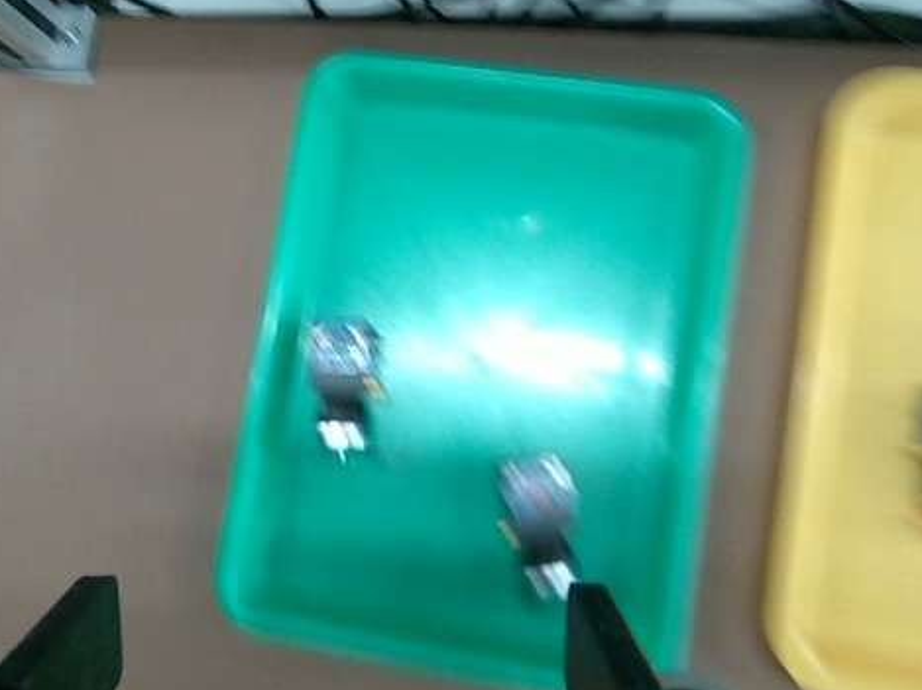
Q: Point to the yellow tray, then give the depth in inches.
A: (887, 242), 16.6 inches
